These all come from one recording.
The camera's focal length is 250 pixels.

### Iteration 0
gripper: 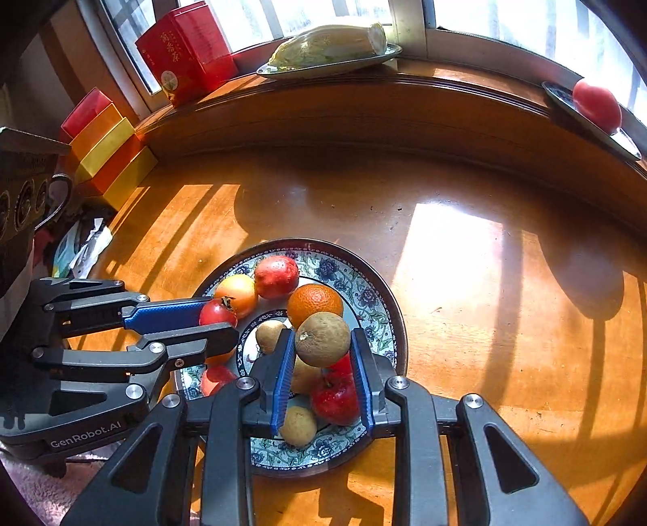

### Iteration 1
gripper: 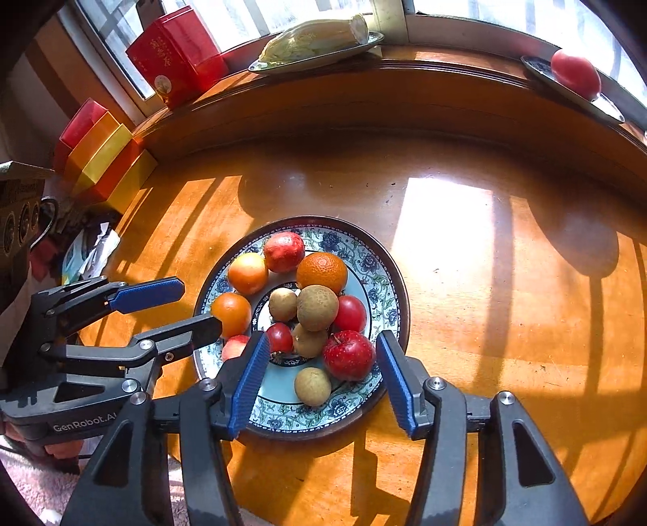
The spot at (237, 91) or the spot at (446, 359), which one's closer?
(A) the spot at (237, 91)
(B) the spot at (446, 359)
B
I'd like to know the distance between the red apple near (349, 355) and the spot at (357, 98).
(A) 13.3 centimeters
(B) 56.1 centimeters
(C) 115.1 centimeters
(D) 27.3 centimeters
D
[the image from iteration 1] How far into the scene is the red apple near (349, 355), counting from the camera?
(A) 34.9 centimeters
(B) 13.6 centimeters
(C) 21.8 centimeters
B
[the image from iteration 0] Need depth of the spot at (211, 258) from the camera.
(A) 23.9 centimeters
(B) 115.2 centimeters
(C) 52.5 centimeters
A
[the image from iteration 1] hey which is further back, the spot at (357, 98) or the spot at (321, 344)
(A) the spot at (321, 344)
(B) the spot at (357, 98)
B
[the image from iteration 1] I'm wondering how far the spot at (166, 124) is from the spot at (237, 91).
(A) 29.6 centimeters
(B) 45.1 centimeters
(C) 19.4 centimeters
C
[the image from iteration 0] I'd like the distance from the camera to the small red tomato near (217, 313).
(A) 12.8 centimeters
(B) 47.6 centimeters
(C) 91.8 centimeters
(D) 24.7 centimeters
A
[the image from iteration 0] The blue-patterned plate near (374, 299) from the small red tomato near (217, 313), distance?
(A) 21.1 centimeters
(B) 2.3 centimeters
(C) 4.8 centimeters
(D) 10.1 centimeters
D
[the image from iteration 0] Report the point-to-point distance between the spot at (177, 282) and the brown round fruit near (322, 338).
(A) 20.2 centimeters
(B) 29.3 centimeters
A
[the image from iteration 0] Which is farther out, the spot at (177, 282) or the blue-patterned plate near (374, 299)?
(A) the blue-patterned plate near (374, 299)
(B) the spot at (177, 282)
B
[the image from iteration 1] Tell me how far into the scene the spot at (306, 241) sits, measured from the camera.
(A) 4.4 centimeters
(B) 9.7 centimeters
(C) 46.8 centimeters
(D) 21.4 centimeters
D
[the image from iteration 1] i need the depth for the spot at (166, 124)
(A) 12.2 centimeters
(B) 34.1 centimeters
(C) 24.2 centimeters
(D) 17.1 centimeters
B
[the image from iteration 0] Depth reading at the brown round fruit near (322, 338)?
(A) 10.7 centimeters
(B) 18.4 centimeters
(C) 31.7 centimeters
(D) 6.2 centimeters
A
